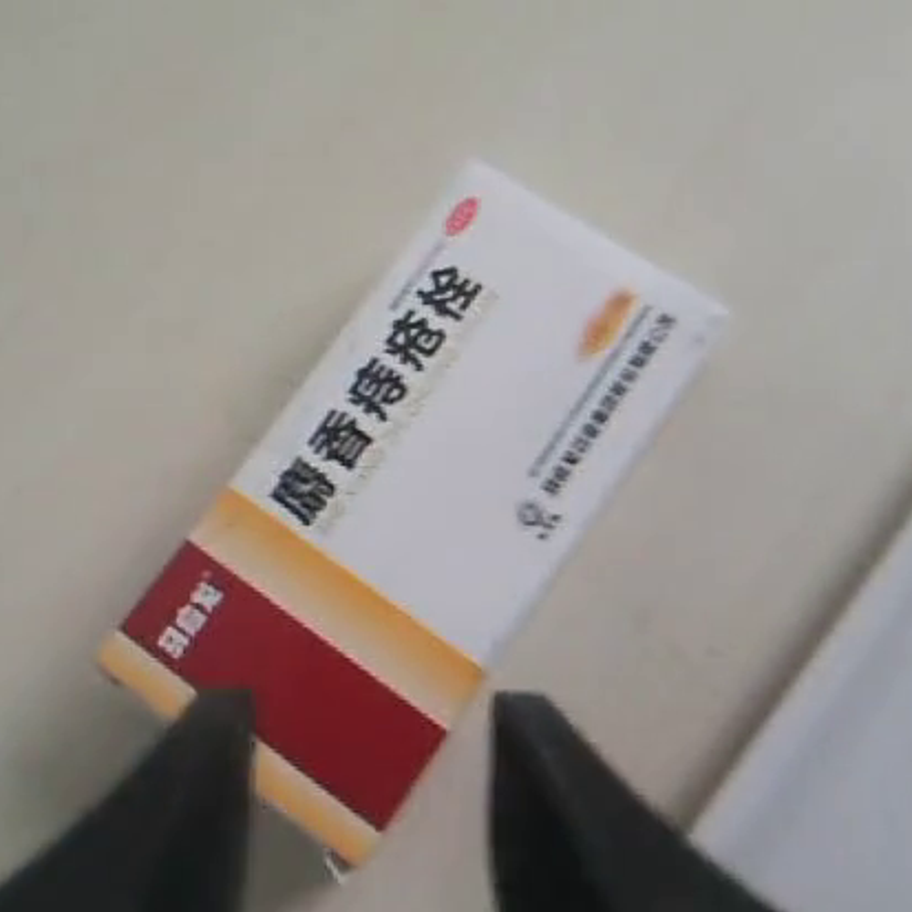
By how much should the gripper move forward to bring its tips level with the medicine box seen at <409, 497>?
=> 69 millimetres
